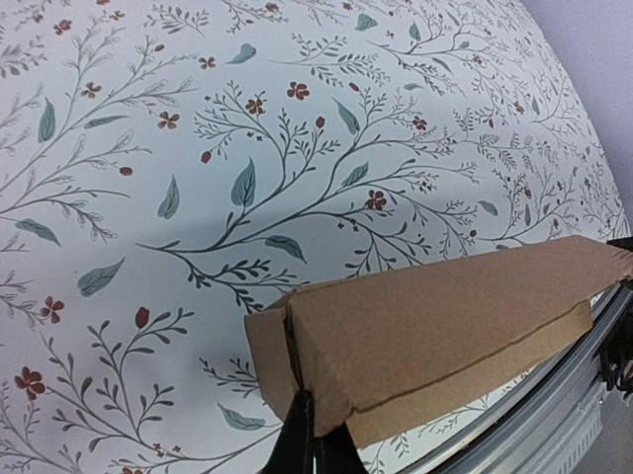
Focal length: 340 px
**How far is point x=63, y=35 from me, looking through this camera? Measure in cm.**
It's 17.6 centimeters away.

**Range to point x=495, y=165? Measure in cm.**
Approximately 28.3 centimeters.

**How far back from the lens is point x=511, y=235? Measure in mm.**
Estimated at 269 millimeters.

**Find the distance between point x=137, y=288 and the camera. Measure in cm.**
I'd say 16.4 centimeters.

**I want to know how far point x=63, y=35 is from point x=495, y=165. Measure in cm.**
38.6 centimeters

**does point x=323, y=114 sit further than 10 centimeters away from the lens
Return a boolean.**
True

